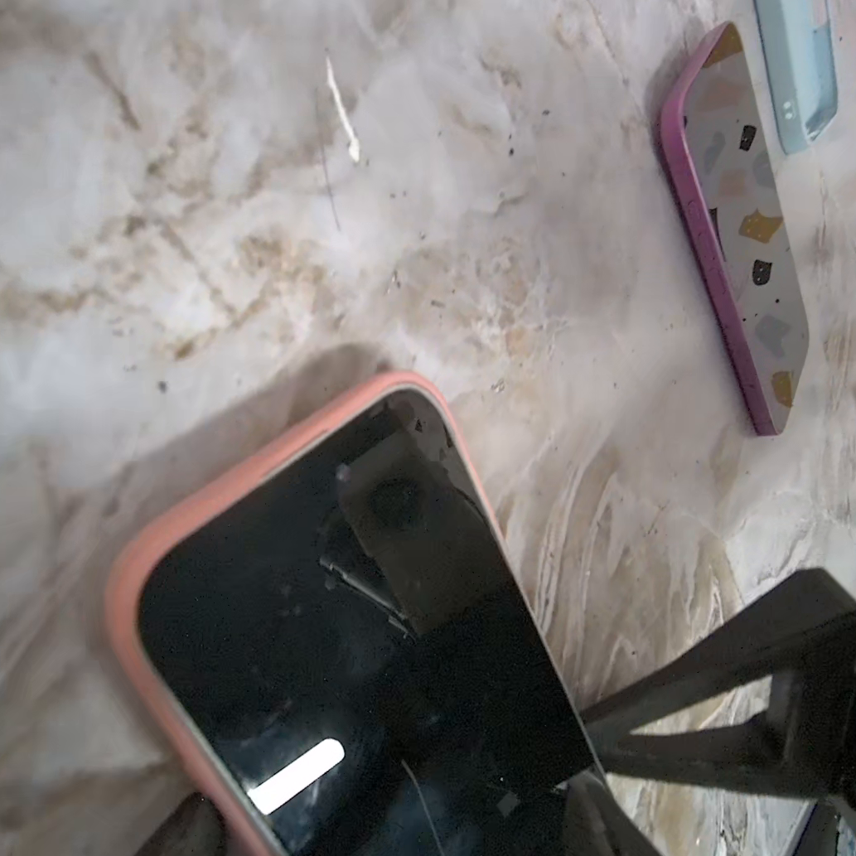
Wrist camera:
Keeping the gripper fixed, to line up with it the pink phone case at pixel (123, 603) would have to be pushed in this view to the right.
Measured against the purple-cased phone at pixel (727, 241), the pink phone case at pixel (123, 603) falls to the left in the image.
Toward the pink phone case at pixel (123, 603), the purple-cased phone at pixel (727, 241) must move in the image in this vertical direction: down.
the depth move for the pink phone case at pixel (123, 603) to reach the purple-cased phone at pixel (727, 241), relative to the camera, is farther
